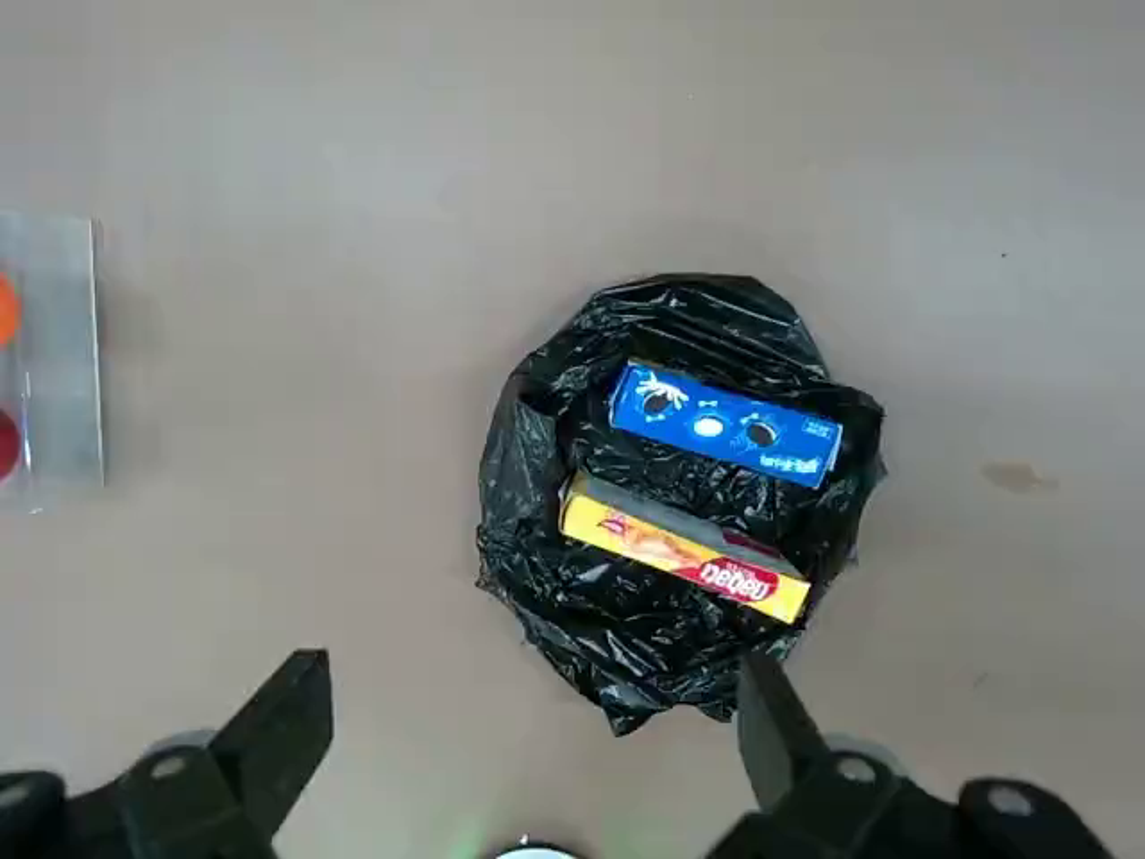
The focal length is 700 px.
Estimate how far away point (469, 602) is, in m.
0.643
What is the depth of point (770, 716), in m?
0.115
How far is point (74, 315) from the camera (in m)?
0.579
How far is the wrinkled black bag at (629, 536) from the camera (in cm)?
57.9
